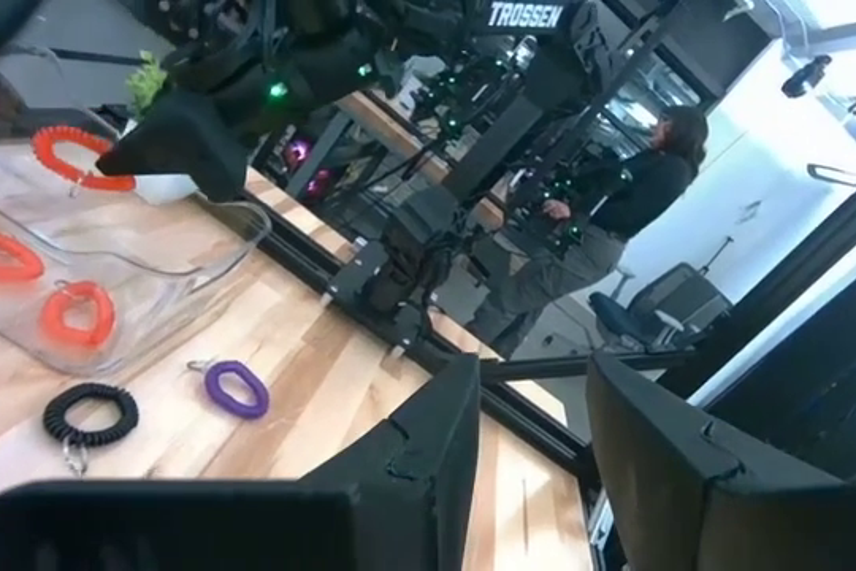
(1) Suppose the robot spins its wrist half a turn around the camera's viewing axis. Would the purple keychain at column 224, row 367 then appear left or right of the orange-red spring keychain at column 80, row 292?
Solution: Left.
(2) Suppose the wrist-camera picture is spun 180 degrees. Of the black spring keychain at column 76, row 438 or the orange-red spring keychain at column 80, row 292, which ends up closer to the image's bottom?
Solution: The orange-red spring keychain.
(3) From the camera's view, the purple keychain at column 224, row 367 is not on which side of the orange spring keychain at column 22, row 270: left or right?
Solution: Left.
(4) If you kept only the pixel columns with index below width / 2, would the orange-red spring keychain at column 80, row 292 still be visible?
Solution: Yes.
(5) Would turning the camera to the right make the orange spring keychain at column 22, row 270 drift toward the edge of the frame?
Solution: Yes.
